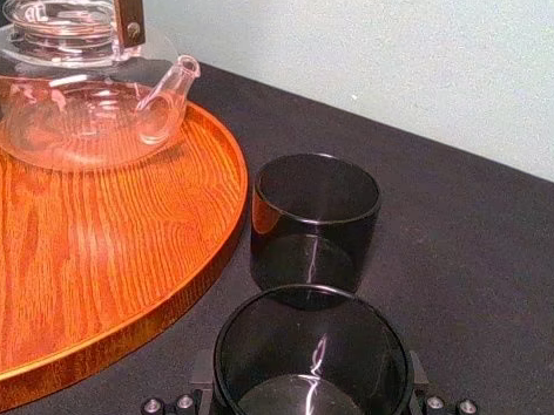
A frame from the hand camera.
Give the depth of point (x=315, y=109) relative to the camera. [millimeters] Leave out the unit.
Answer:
467
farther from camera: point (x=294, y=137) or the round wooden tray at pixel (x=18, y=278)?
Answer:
point (x=294, y=137)
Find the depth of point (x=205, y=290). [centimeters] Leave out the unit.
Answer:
25.2
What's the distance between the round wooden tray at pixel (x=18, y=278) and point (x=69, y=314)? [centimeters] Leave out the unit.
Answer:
4.2
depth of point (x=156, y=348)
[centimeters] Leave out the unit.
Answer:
22.1
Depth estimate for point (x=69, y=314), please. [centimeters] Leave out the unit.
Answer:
22.8
